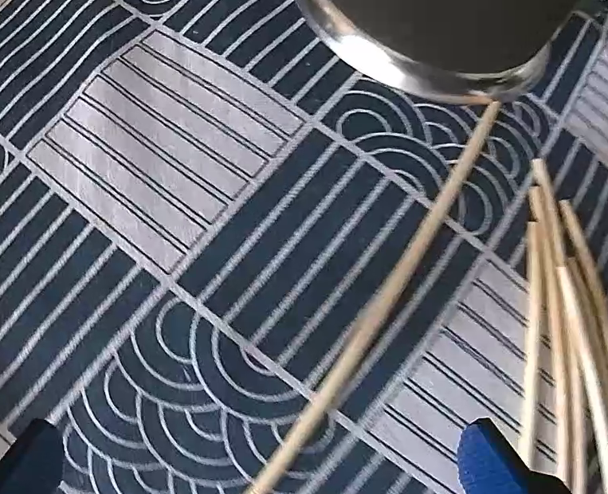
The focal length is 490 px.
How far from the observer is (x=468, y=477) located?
0.10 meters

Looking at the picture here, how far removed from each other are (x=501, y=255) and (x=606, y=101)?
0.347 feet

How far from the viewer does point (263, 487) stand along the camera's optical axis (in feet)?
0.45

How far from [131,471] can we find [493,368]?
0.12 metres

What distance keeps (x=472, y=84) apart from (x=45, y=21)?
0.18 m

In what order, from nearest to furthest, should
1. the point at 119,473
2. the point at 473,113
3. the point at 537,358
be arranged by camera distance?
1. the point at 119,473
2. the point at 537,358
3. the point at 473,113

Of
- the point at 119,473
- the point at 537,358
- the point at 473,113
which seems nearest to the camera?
the point at 119,473

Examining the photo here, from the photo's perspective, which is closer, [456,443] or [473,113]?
[456,443]

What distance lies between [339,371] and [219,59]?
0.12 meters

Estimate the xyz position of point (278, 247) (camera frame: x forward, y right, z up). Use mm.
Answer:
(159, -8, 0)

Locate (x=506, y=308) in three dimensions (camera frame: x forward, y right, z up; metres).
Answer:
(0.162, 0.071, -0.020)

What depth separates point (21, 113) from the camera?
163 millimetres

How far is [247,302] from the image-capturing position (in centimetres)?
15.3

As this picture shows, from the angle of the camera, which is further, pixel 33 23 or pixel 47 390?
pixel 33 23

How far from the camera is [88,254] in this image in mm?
151

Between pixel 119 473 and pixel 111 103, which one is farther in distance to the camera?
pixel 111 103

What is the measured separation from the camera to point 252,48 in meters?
0.18

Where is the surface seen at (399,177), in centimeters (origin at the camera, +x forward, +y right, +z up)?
(17.0, 3.4, 2.5)

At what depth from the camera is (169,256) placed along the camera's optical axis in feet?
0.51

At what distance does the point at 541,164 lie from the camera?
17.5 cm

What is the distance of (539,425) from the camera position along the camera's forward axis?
0.15 metres

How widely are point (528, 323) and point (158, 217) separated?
0.13 metres
